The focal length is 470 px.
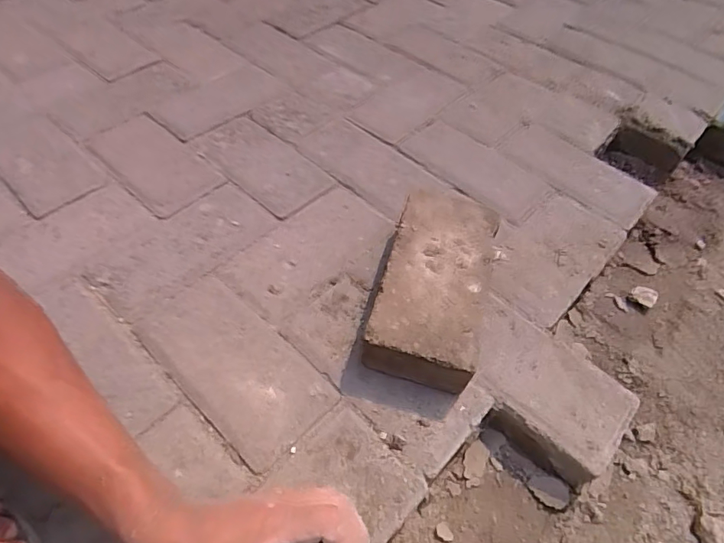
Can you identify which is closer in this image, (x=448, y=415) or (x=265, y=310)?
(x=448, y=415)

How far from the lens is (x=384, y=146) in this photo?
26.59 inches

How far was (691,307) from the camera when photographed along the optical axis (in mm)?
606

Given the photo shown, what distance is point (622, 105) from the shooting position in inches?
28.99

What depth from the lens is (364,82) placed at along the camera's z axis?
30.19 inches

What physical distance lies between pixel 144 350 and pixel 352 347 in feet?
0.676

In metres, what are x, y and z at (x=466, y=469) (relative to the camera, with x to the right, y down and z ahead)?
(0.103, 0.195, 0.468)

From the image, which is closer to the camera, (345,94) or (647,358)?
(647,358)

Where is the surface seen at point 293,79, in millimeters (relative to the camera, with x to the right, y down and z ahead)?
(-111, -308, 757)

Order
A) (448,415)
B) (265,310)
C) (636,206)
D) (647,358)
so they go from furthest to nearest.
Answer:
(636,206) → (647,358) → (265,310) → (448,415)

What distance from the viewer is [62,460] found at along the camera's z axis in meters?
0.301

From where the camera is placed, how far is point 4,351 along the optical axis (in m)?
0.309

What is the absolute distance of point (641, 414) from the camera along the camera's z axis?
0.516m

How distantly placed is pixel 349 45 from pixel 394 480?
0.714 meters

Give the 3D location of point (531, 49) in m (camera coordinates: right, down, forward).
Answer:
(0.297, -0.389, 0.835)

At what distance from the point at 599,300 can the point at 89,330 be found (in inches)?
23.33

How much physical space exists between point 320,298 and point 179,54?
53.5 centimetres

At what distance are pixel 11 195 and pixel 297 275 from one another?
37.5 centimetres

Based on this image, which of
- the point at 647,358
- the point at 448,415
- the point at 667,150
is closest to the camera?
the point at 448,415

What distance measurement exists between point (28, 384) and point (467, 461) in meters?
0.379

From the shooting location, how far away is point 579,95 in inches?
29.66

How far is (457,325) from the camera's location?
0.438 meters

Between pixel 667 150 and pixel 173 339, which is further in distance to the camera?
pixel 667 150
